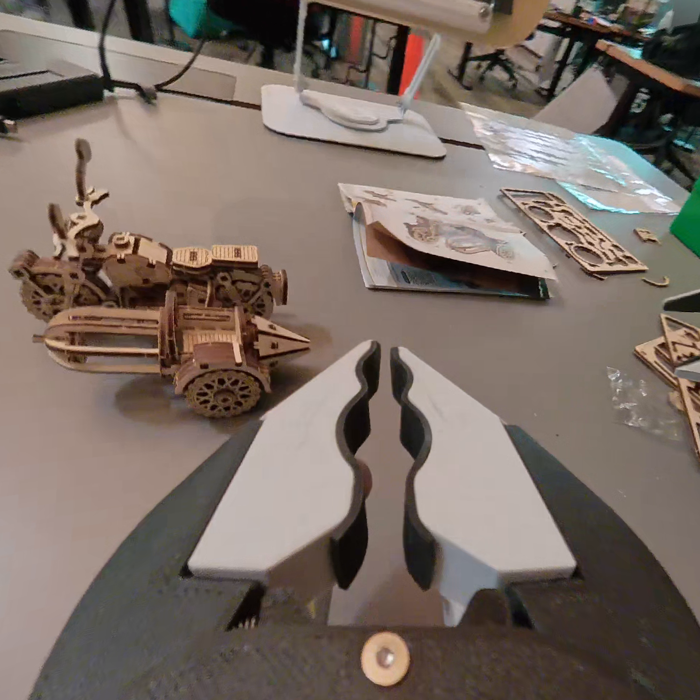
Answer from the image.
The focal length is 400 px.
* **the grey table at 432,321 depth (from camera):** 29 cm
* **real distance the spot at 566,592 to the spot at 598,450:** 21 cm
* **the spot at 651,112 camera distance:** 372 cm
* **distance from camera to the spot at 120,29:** 315 cm
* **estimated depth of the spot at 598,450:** 22 cm
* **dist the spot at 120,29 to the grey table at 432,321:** 389 cm
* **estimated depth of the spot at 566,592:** 6 cm
